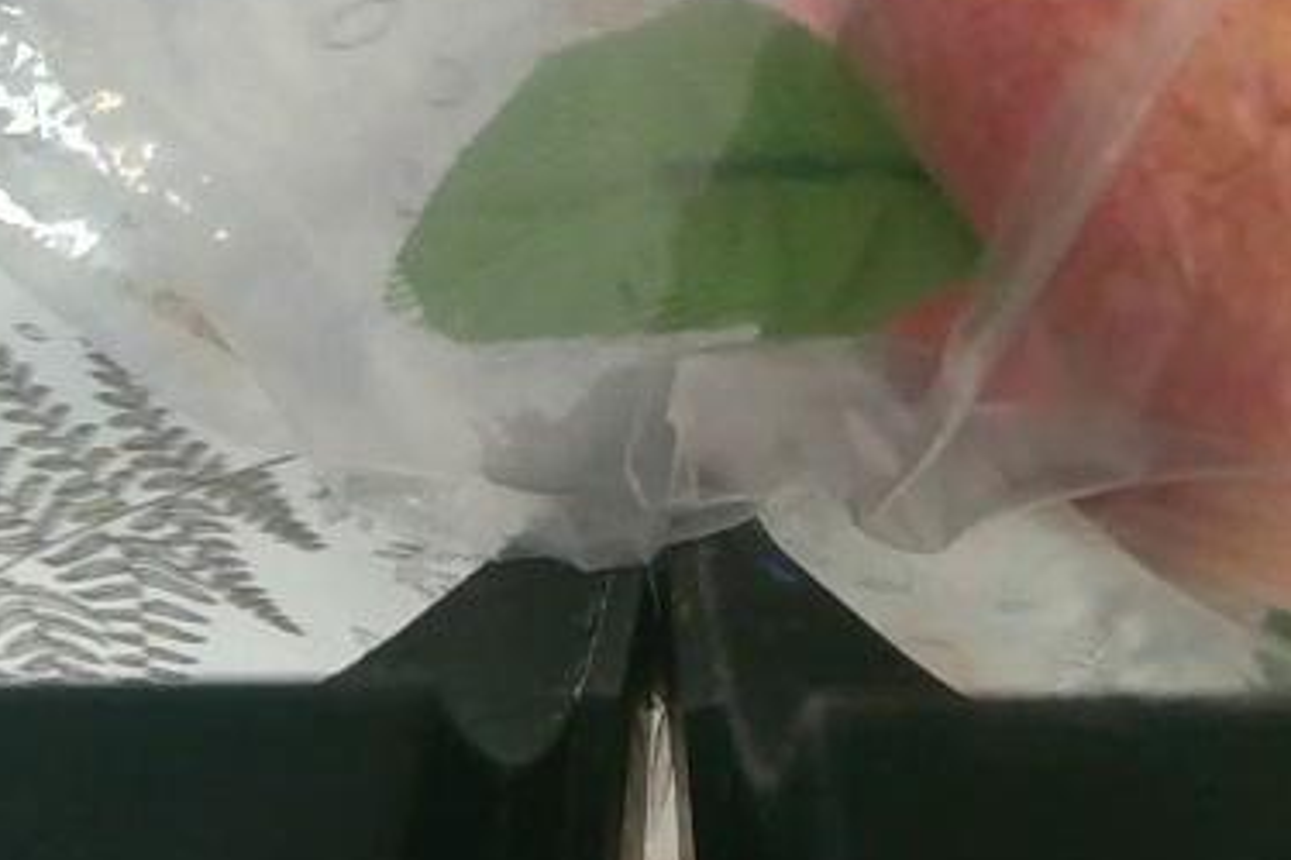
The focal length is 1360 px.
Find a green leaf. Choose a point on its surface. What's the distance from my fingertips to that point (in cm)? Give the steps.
Where the fingertips would meet: at (659, 455), depth ≈ 14.9 cm
Green leaf: at (693, 173), depth ≈ 13.7 cm
Forward = object depth - fingertip depth = 13.7 - 14.9 = -1.2 cm
Right of the fingertips ≈ 0.4 cm
Down from the fingertips ≈ -3.0 cm
Distance = √(forward² + right² + down²) = √((-1.2)² + 0.4² + (-3.0)²) = 3.3 cm
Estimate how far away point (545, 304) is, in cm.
14.7
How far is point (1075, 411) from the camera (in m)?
0.133
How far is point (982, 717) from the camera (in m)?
0.033
